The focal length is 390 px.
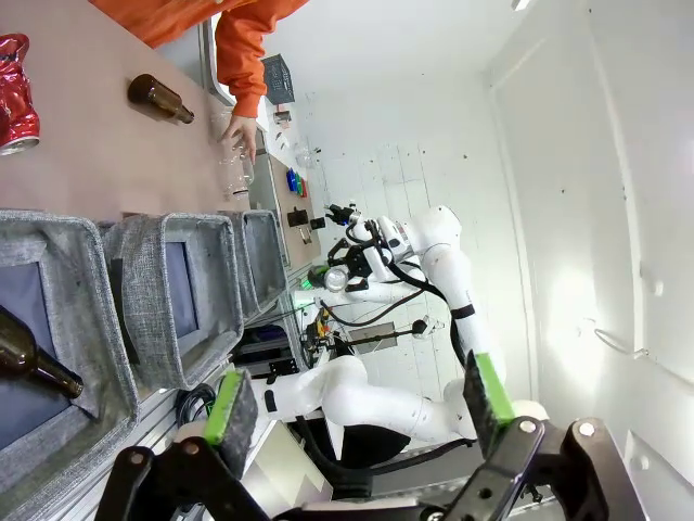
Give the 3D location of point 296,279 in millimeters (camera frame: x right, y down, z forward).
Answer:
(-293, 76, 2228)

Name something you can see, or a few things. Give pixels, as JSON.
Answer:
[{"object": "red can", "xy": [13, 76]}]

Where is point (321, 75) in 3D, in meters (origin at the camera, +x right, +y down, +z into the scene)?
(-0.230, -1.654, 3.144)

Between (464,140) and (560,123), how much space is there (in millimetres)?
1254

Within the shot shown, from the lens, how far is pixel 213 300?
699 mm

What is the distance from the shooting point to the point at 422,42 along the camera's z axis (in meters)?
2.70

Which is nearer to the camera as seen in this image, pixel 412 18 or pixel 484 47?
pixel 412 18

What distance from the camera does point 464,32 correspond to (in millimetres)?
2519

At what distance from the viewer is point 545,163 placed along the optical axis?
2.70 m

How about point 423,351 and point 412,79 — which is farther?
point 423,351

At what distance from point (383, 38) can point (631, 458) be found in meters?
3.56

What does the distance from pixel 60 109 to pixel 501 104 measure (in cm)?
356.2

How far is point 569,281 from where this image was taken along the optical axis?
107.72 inches

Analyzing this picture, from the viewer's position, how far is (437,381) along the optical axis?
3.84m

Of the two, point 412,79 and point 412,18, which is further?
point 412,79

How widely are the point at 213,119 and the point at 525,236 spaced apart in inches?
128.70

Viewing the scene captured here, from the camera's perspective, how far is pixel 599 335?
2367 mm

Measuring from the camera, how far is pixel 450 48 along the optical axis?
280.3cm
